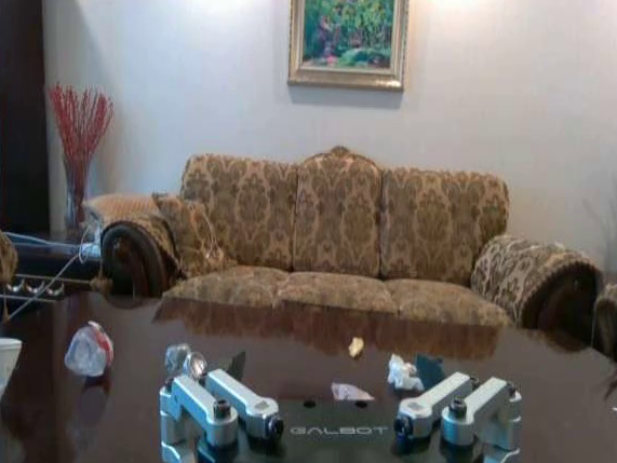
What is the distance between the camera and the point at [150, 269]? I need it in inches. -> 63.6 inches or so.
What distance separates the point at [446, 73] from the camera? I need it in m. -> 2.331 metres.
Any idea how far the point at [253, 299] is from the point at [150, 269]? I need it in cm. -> Roughly 50.2 centimetres.
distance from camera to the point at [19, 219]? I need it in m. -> It's 2.360 metres away.
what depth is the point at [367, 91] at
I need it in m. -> Maybe 2.393 metres.
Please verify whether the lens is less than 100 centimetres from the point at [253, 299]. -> no
